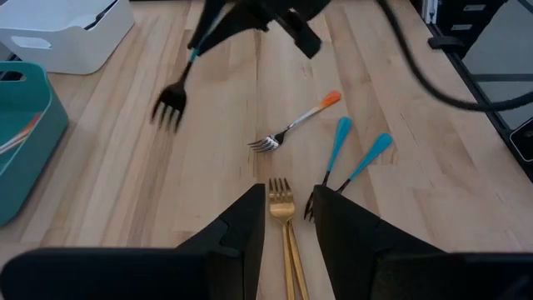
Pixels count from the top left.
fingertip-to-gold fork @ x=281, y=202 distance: 18.6cm
